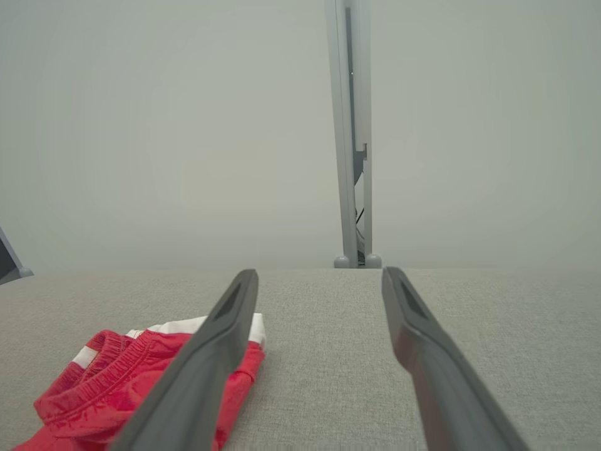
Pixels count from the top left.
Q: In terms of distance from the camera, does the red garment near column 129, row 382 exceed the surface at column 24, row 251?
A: No.
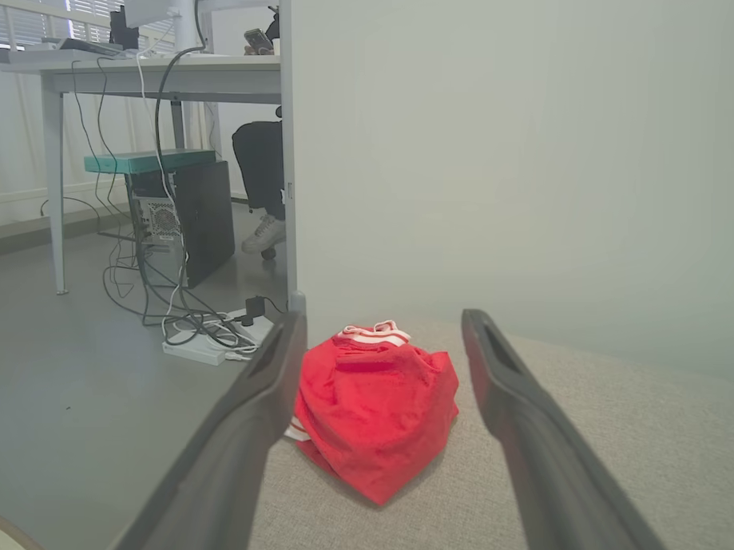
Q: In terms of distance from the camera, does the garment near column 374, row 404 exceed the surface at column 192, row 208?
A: No.
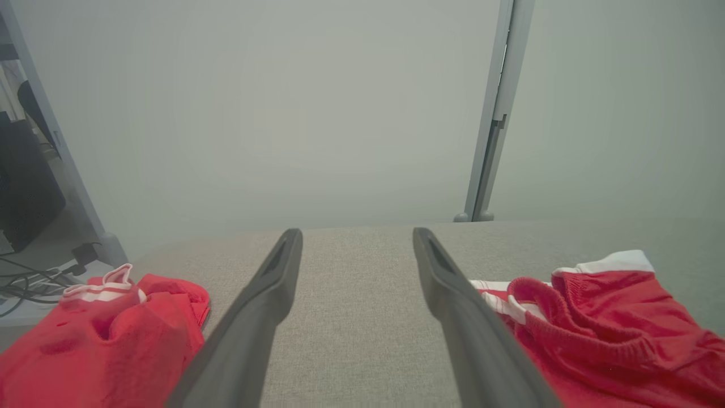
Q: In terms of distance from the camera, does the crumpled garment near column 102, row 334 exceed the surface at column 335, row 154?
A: No.
